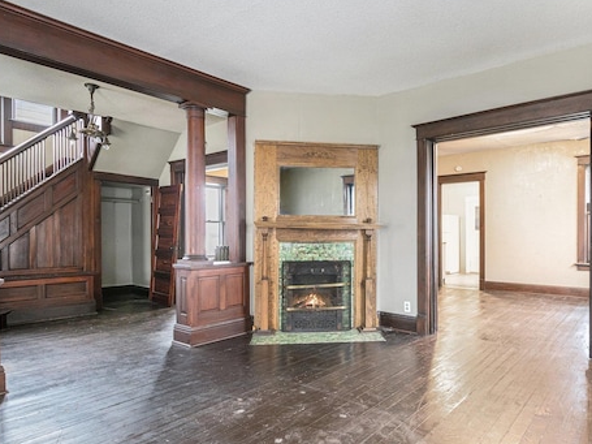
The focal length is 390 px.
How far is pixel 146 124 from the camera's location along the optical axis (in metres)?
6.50

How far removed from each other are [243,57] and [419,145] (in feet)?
7.17

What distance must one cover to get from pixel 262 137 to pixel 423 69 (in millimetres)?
2037

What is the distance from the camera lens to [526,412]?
244 cm

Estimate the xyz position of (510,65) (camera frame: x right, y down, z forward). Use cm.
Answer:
(222, -161, 389)

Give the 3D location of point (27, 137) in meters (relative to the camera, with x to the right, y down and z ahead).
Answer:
(-4.62, -1.46, 7.46)

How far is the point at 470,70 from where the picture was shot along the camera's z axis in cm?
413

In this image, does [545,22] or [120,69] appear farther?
[120,69]

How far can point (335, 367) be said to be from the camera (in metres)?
3.45

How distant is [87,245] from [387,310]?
15.4ft

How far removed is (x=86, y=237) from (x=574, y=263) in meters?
8.26

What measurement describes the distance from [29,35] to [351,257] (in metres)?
3.65

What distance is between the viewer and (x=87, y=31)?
364 centimetres

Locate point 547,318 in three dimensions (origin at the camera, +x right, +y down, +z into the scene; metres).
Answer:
(3.44, 1.32, 5.02)

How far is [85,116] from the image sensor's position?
6.43m

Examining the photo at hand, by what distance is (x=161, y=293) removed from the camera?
698 centimetres

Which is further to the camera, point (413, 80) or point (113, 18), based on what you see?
point (413, 80)

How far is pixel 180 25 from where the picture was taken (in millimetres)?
3468

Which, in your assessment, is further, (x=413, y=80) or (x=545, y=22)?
(x=413, y=80)

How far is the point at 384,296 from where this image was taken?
4902 millimetres

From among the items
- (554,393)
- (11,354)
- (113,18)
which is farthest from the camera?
(11,354)

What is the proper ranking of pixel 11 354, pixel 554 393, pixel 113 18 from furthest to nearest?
1. pixel 11 354
2. pixel 113 18
3. pixel 554 393

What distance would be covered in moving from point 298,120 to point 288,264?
1.79m
